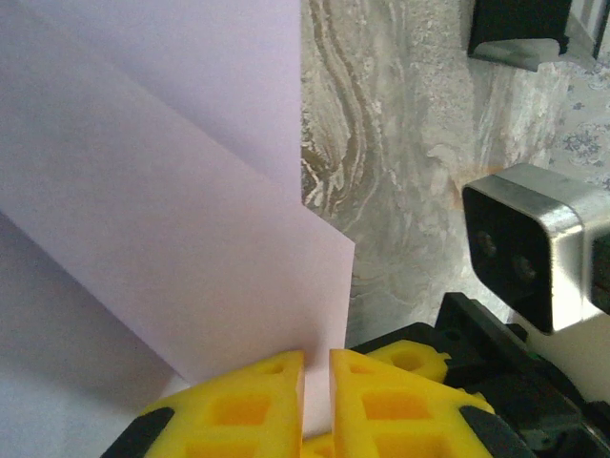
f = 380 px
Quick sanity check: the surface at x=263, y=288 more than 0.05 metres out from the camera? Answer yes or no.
Yes
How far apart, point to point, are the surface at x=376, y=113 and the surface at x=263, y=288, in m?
The straight-line distance between the surface at x=376, y=113 and the surface at x=263, y=288 is 0.079 metres.
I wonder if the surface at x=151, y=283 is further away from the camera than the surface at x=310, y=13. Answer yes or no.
No
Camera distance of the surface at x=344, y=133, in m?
From the lens, the surface at x=344, y=133 is about 0.121 metres away.
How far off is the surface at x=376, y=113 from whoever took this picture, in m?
The surface at x=376, y=113 is at a depth of 0.133 metres.
